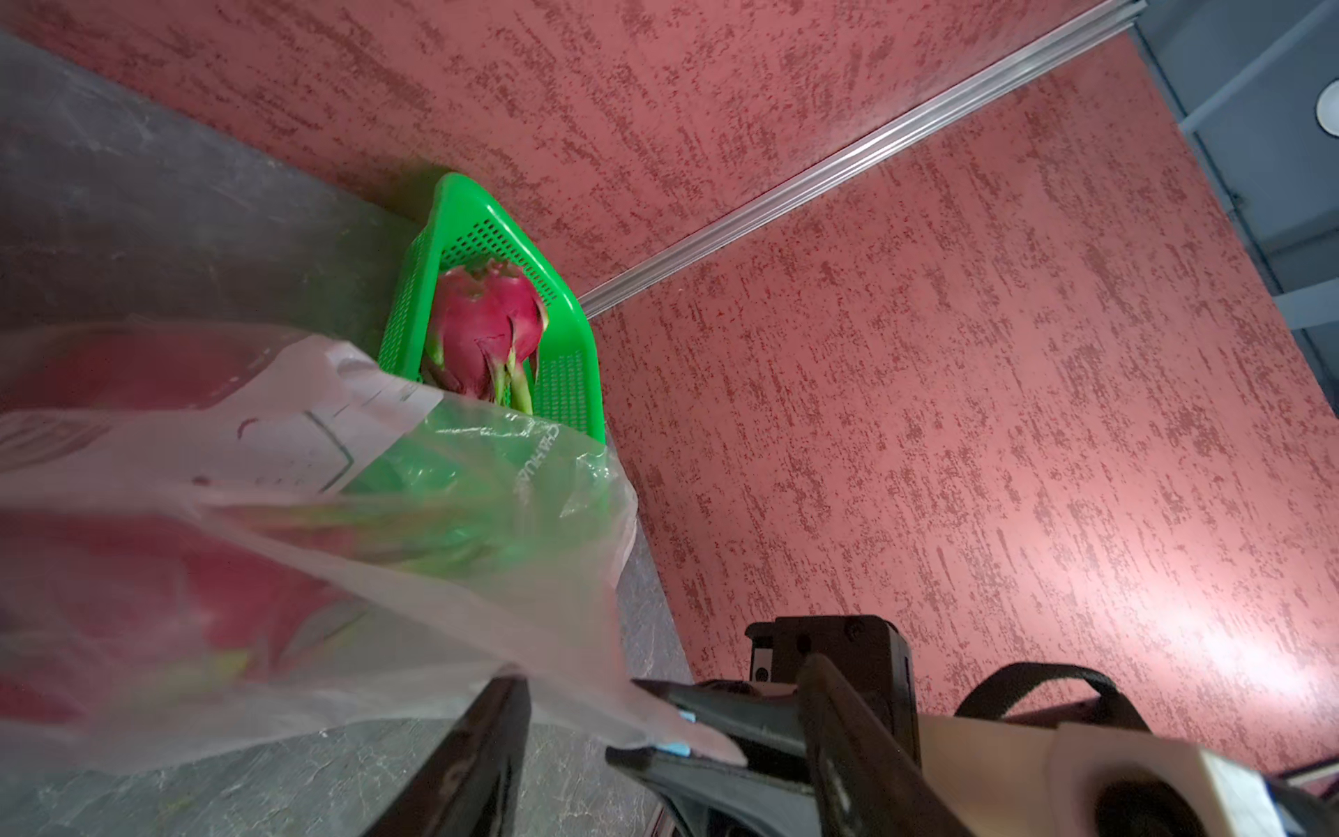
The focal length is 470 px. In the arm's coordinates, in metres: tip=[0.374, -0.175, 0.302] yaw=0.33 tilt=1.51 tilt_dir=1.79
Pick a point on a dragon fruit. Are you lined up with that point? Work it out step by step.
Dragon fruit: pixel (490, 315)
Going straight down, the gripper lands at: (558, 715)
Error right in the picture ≈ -0.006 m
Error up in the picture ≈ 0.370 m
Picture right, in the arm's axes = (cos(yaw), sin(yaw)) = (cos(0.33), sin(0.33)) = (0.946, 0.324)
Picture up, in the arm's axes = (-sin(yaw), cos(yaw)) = (-0.324, 0.946)
Move = error right × picture right + error up × picture up = -0.006 × (0.946, 0.324) + 0.370 × (-0.324, 0.946) = (-0.126, 0.348) m
New position = tip + move = (0.374, -0.175) + (-0.126, 0.348) = (0.248, 0.173) m
Length of the move = √((-0.126)² + 0.348²) = 0.370 m
Lined up (within 0.02 m)? 0.370 ≥ 0.02, so no
